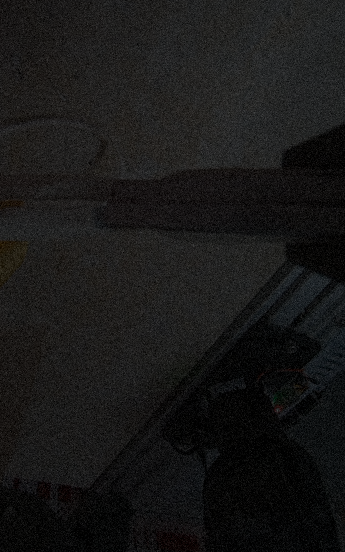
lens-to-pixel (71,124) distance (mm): 217
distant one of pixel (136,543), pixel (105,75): pixel (136,543)
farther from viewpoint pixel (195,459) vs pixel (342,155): pixel (195,459)
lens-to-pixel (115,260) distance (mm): 296
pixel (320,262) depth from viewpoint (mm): 85
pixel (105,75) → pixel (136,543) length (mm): 632
